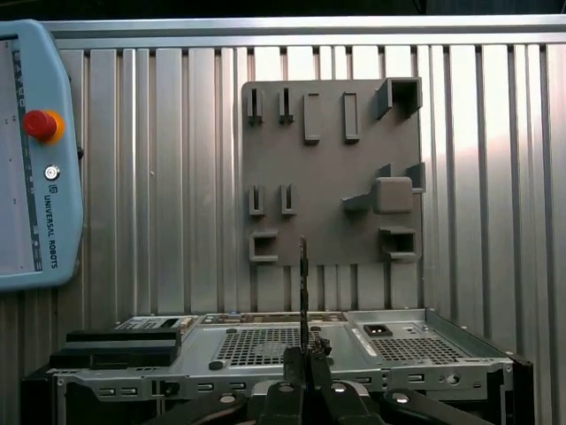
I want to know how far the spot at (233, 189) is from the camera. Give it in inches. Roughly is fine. Close to 16 in.
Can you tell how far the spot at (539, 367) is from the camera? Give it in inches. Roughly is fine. I'd say 16 in.
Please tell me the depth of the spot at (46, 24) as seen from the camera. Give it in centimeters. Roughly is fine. The depth is 42 cm.
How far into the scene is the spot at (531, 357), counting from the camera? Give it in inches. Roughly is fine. 16 in.
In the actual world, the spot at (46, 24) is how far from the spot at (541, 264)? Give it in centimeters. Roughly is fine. 66 cm
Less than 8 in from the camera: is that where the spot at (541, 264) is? no
